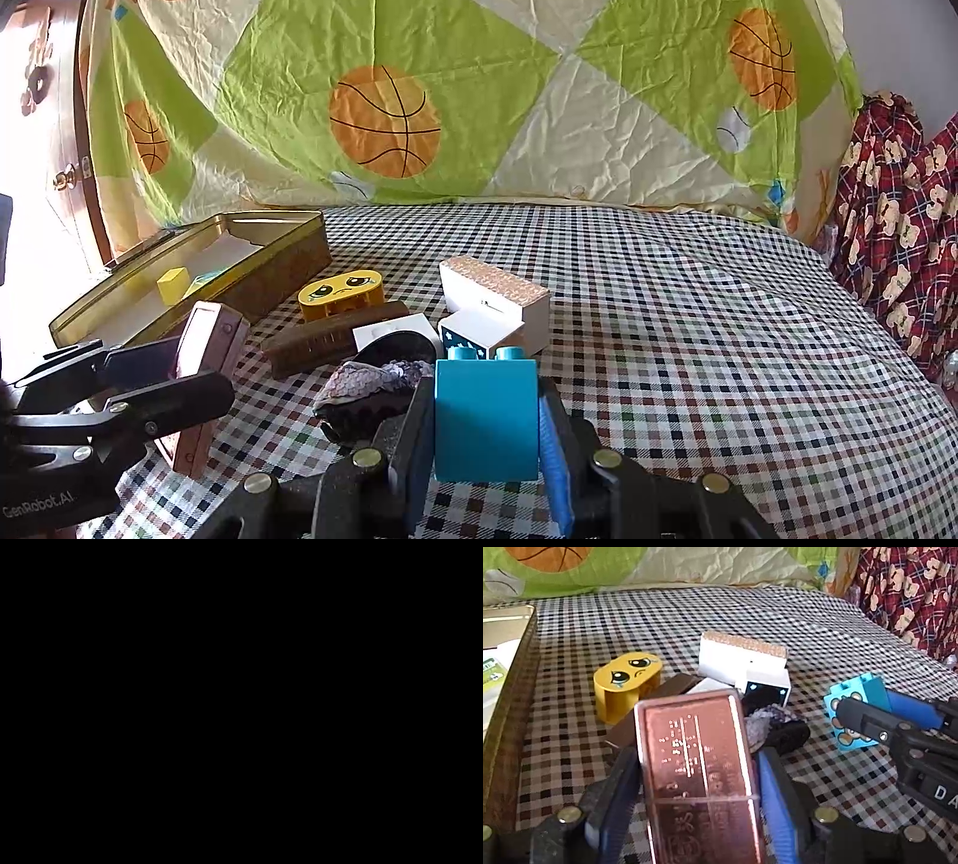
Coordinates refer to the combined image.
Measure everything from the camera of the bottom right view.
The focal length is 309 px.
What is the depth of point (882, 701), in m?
0.166
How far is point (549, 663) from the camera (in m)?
0.277
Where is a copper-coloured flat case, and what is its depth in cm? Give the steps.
Position in the image: (702, 782)
Edges: (644, 795), (757, 780)
Apparent span = sqrt((757 - 644)^2 + (795 - 780)^2) = 114 px
Actual span ≈ 4.1 cm
Depth = focal length * actual span / apparent span = 309 * 4.1 / 114 = 11.1 cm
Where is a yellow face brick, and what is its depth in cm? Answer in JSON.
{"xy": [626, 686], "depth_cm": 20.7}
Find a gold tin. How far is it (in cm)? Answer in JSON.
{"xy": [506, 696], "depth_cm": 15.3}
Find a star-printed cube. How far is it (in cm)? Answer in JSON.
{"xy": [765, 689], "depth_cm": 21.2}
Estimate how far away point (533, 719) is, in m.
0.207
